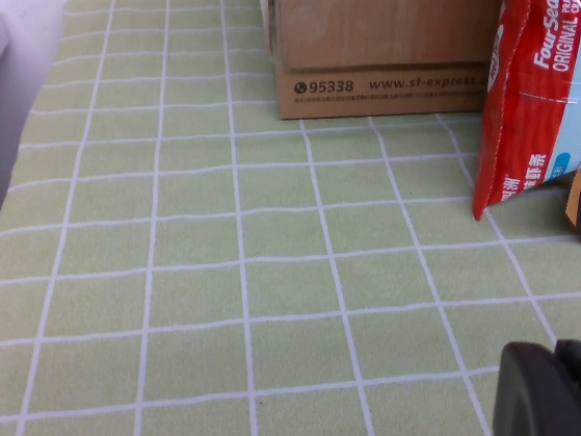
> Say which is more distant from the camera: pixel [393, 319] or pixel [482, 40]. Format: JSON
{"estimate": "pixel [482, 40]"}
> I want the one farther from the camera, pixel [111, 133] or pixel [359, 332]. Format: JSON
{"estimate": "pixel [111, 133]"}
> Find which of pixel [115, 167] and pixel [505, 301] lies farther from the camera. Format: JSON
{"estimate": "pixel [115, 167]"}
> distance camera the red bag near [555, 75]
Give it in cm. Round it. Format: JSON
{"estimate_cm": 31}
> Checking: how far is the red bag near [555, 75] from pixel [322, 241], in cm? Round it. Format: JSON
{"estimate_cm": 14}
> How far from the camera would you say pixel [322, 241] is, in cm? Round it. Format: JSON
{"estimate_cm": 35}
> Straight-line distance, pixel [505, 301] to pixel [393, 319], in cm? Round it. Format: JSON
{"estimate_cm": 6}
